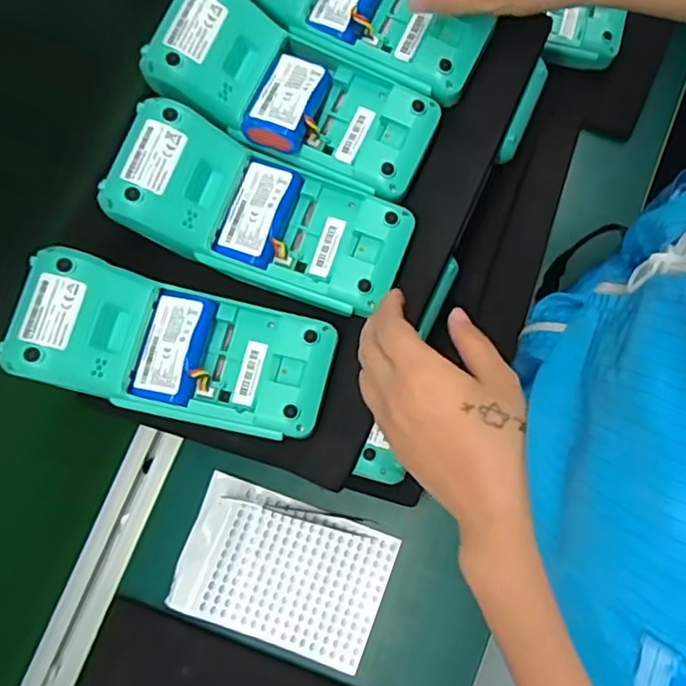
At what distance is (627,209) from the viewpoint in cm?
59.9

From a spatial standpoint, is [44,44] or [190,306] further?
[44,44]

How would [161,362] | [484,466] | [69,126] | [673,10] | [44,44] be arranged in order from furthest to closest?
1. [69,126]
2. [44,44]
3. [161,362]
4. [673,10]
5. [484,466]

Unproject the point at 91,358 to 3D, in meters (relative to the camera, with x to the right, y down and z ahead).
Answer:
(-0.138, 0.009, 0.374)

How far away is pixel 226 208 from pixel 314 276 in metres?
0.07

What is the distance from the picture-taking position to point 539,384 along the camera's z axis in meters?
0.30

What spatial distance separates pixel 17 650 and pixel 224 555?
86.2 centimetres

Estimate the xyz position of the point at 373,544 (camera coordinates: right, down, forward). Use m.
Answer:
(0.027, 0.166, 0.507)

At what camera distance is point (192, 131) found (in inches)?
15.22

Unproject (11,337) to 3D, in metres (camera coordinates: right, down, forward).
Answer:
(-0.175, -0.002, 0.365)

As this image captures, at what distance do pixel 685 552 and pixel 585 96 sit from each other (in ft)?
1.57

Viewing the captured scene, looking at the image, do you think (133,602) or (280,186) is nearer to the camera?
(280,186)

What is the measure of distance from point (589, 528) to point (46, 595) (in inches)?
50.37

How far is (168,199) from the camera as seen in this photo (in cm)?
38.1

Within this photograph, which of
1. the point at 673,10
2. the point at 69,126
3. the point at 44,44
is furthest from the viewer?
the point at 69,126

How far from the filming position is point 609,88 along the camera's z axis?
52.7cm

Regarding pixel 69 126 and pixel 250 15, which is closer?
pixel 250 15

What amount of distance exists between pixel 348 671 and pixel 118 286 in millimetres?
335

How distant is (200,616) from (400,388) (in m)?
0.31

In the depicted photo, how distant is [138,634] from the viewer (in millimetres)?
515

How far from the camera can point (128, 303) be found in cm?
38.7

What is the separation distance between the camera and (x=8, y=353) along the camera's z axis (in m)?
0.36

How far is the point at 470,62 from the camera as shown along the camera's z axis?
1.285 ft
